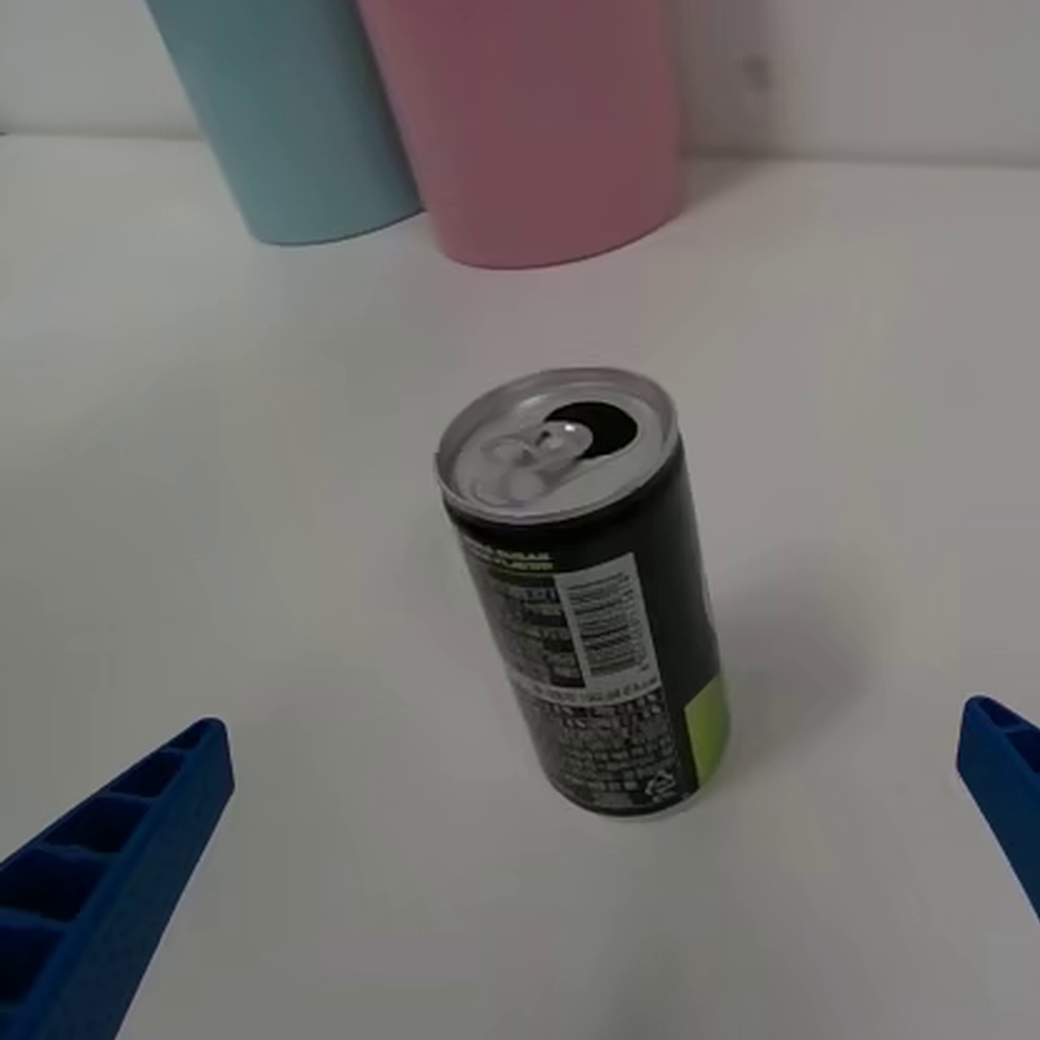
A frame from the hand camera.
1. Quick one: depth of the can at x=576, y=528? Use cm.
18.9
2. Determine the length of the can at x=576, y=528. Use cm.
11.1
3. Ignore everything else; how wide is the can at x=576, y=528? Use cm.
4.7
